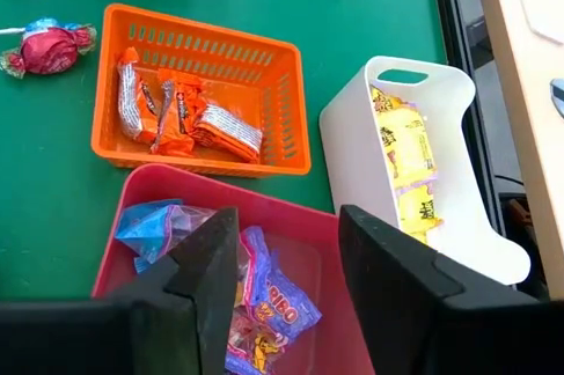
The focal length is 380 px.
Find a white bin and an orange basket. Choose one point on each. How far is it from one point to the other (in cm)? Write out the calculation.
White bin: pixel (464, 237), depth ≈ 35.3 cm
Orange basket: pixel (246, 64), depth ≈ 32.1 cm
Gap in the image plane ≈ 25.7 cm
Depth gap = 35.3 - 32.1 = 3.2 cm
Total distance = √(gap in the image plane² + depth gap²) = √(25.7² + 3.2²) = 25.9 cm
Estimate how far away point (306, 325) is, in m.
0.289
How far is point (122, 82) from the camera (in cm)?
27.4
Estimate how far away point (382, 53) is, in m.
0.441
